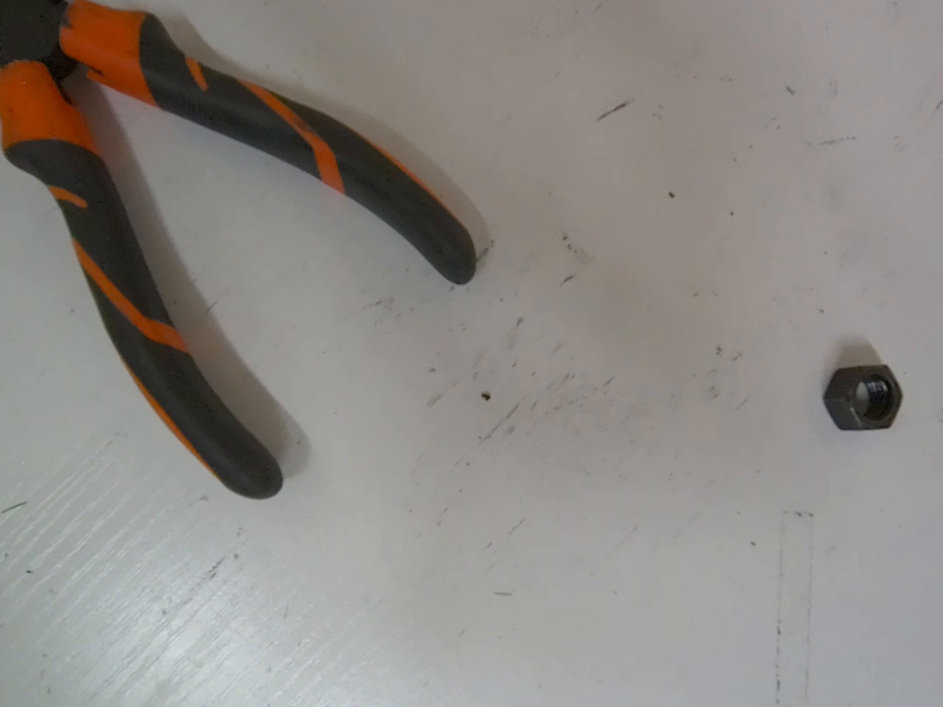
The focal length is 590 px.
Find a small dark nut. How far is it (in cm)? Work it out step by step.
Location: (864, 396)
Edges: (824, 397), (900, 397)
Size in the image = 900 - 824 = 76 px
Physical size ≈ 2.5 cm
Depth = focal length · physical size / size in the image = 590 · 2.5 / 76 = 19.4 cm
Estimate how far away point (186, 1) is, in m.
0.172
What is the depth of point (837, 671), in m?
0.211
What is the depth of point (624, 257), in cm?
19.6
